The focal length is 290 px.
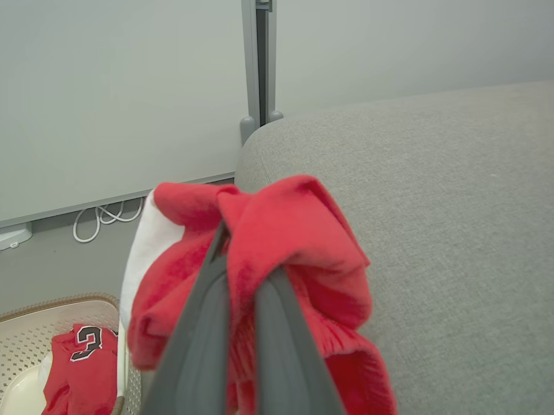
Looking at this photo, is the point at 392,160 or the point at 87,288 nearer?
the point at 392,160

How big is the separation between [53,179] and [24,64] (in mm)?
274

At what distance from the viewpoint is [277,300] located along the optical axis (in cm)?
6.3

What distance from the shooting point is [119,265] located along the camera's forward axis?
0.66 m

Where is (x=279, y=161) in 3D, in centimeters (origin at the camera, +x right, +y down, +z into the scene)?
(0.2, -6.2, 38.0)

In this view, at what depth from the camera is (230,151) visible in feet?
2.53

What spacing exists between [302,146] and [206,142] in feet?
1.37

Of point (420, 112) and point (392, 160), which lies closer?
point (392, 160)

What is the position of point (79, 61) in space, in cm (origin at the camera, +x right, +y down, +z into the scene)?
(-39.5, -29.6, 51.4)

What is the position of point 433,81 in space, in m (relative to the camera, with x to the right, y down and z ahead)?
(0.446, -0.363, 0.845)

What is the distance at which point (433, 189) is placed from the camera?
0.980 feet

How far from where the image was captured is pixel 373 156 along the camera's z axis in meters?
0.35

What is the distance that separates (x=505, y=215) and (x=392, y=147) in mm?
138

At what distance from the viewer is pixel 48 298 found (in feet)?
1.92

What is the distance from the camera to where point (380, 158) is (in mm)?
345

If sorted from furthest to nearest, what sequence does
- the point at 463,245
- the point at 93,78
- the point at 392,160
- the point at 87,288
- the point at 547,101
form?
the point at 87,288 > the point at 93,78 > the point at 547,101 > the point at 392,160 > the point at 463,245

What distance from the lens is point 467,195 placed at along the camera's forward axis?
289 mm

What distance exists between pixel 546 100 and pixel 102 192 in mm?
939

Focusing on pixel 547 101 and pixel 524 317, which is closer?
pixel 524 317

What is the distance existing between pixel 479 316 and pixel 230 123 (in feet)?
2.12

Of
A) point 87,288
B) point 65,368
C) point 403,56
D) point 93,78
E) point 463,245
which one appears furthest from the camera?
point 403,56

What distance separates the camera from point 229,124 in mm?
718

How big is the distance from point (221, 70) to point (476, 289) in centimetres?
61.7
